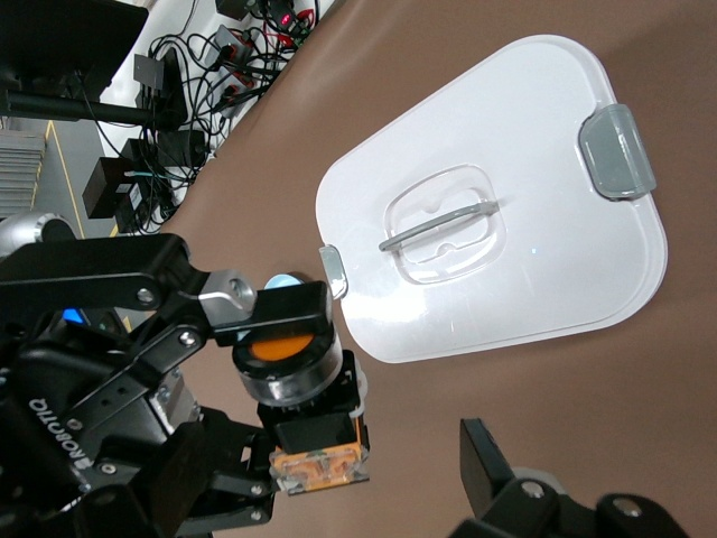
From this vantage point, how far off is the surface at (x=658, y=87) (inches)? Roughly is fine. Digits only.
16
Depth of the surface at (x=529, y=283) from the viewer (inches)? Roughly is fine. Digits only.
14
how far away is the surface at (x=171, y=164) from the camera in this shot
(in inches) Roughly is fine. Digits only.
41
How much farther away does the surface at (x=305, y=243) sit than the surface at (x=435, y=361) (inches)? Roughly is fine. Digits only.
6
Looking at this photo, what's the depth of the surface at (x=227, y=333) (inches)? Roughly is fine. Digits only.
8
